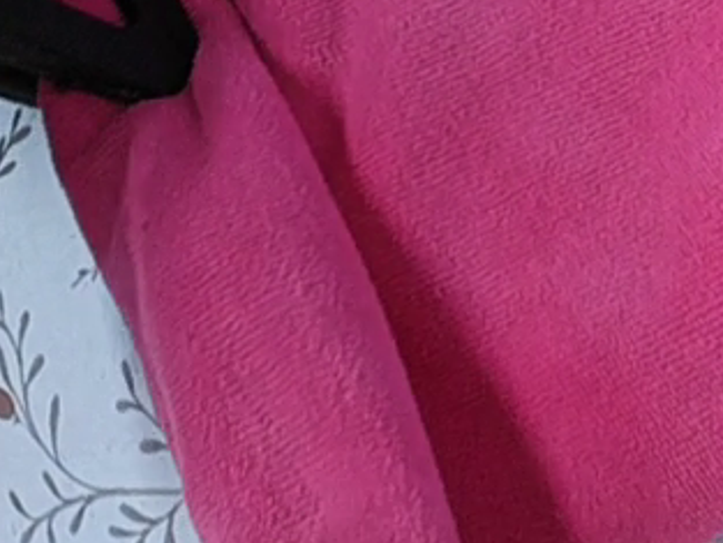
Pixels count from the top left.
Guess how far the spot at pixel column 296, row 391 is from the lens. I'd estimate 4.2 inches.
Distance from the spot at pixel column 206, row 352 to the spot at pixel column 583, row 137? I'd say 2.5 inches.
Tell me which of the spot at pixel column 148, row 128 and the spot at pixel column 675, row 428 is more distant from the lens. Probably the spot at pixel column 148, row 128.
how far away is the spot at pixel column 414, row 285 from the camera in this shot Roughly 4.7 inches.
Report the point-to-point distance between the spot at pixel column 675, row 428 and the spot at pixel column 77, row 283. Approximately 4.9 inches.
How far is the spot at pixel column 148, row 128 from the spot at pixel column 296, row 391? I'd say 2.2 inches.
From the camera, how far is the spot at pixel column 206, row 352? I'd estimate 4.5 inches.
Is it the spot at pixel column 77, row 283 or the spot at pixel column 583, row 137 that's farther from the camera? Looks like the spot at pixel column 77, row 283.
